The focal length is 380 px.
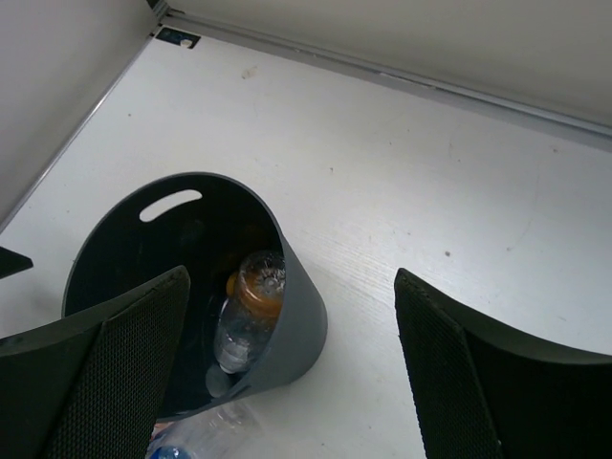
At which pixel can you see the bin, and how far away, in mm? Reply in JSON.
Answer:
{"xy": [301, 330], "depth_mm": 320}

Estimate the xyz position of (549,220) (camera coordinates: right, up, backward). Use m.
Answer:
(0.307, 0.019, -0.469)

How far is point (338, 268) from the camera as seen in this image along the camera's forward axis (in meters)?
0.511

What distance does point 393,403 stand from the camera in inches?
17.24

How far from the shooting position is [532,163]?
50.0cm

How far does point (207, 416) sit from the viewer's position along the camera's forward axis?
0.479m

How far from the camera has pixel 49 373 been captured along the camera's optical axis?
7.1cm

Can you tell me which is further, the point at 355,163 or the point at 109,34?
the point at 109,34

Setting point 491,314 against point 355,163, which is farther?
point 355,163

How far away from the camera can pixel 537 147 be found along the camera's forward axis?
19.90 inches

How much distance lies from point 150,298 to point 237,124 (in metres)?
0.570

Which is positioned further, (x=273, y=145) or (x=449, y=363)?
(x=273, y=145)

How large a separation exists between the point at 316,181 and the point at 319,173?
14 millimetres

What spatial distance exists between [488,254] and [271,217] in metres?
0.322

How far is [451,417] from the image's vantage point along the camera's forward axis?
0.089m

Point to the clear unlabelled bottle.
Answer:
[234,335]

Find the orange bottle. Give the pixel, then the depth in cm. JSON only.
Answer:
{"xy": [256, 292], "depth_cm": 40.1}

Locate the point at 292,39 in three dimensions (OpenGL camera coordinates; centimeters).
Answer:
(-2.6, 35.5, -67.5)

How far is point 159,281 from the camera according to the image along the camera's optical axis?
12.5 cm

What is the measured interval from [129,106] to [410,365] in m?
0.764
